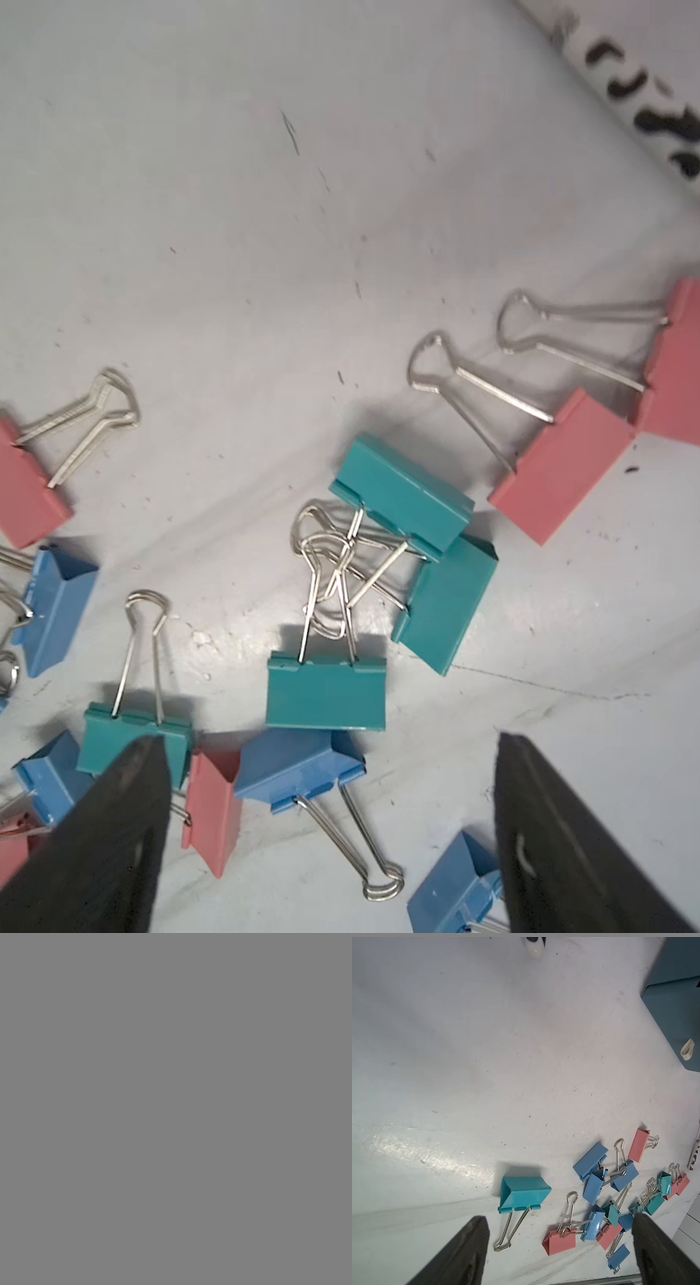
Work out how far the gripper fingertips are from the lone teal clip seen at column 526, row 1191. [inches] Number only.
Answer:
4.7
